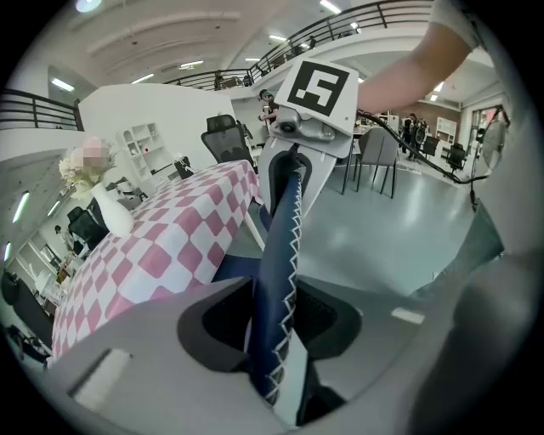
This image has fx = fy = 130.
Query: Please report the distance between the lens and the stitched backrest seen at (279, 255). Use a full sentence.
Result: From the lens, the stitched backrest seen at (279, 255) is about 9.2 cm away.
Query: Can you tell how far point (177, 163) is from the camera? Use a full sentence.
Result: The camera sees point (177, 163) at a depth of 61.2 cm.
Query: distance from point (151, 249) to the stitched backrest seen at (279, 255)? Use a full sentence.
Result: The straight-line distance between point (151, 249) and the stitched backrest seen at (279, 255) is 31.4 cm.
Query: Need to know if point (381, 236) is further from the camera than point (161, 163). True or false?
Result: False.
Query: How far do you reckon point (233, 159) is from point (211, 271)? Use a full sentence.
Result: Point (211, 271) lies at a distance from point (233, 159) of about 134.1 cm.
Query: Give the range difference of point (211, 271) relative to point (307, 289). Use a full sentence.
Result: The camera's distance to point (211, 271) is greater than its distance to point (307, 289) by 33.5 cm.
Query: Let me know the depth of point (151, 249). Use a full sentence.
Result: From the look of it, point (151, 249) is 23.1 cm from the camera.
